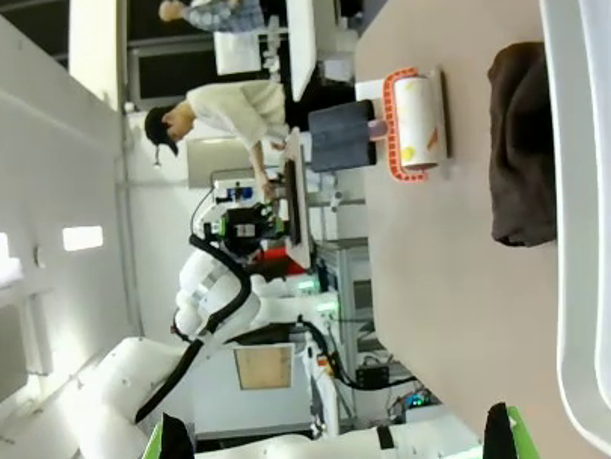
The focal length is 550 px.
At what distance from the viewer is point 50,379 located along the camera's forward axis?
3178 millimetres

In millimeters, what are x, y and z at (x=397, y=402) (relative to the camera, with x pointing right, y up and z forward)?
(441, -826, 2531)

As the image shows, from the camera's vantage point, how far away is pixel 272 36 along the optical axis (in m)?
4.580

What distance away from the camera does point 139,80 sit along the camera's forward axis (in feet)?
16.895

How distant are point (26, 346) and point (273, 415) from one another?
295.5cm

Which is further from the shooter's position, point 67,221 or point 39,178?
point 67,221

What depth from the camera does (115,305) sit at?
15.794 feet

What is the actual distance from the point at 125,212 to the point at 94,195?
0.642 m

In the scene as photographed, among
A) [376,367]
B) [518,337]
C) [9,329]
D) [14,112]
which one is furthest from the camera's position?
[14,112]

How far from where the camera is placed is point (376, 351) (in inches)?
100.67

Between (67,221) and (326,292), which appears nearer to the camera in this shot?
(326,292)

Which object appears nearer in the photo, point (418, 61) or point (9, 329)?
point (418, 61)

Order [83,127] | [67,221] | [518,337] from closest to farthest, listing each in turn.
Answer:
1. [518,337]
2. [67,221]
3. [83,127]

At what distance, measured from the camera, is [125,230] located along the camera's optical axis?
5.188m

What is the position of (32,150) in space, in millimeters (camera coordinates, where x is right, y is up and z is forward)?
(-1822, 546, 3356)

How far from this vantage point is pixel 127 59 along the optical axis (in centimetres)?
510.8

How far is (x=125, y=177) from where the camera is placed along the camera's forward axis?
203.53 inches

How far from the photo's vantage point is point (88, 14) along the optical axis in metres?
4.826

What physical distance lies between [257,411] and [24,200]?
317.4 centimetres

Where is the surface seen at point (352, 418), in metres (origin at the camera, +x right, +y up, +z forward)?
(0.218, -0.884, 2.470)

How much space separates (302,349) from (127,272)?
2.593 meters

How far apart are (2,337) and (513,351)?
9.375 ft

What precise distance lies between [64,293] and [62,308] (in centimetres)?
12.1
